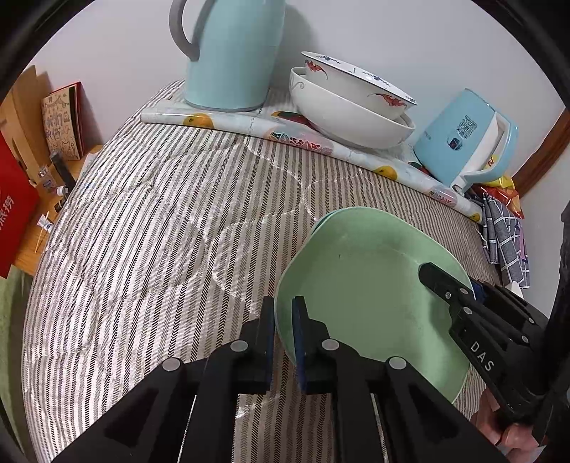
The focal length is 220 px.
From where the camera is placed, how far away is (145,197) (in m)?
0.17

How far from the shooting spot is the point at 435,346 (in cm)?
13.0

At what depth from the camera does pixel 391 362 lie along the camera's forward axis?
0.06 metres

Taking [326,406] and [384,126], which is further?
[384,126]

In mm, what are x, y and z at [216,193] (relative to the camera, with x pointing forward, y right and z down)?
(189, -59, -49)

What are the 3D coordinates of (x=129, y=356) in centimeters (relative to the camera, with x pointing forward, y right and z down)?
(11.1, -10.5, 7.6)

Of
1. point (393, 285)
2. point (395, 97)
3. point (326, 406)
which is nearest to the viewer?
point (326, 406)

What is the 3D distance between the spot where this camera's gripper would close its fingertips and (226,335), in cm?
4.6

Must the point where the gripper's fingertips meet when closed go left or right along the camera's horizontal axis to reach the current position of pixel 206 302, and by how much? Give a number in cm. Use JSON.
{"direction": "left", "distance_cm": 5.3}

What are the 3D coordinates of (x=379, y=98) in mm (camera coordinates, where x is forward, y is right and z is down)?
(191, 113, -171)

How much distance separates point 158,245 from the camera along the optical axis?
154 mm

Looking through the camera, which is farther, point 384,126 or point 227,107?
point 227,107

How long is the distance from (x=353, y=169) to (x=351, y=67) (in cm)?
21.9

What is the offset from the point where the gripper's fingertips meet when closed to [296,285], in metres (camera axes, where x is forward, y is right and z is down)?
(0.007, 0.010, -0.011)

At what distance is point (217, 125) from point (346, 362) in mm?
258

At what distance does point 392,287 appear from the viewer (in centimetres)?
15.9

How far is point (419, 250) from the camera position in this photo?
161 millimetres

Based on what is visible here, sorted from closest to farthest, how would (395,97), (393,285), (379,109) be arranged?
1. (393,285)
2. (395,97)
3. (379,109)

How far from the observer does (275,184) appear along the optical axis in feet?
0.69

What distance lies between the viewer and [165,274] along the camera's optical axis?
0.478ft

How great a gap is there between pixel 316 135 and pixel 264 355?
251 millimetres

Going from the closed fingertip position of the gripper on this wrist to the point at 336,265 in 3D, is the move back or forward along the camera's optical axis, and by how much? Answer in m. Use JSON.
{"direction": "forward", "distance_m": 0.026}

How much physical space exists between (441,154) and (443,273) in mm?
291

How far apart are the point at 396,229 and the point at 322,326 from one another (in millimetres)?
114

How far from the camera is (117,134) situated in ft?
0.64

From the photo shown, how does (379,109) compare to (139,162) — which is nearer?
(139,162)

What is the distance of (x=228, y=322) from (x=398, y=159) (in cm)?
36.1
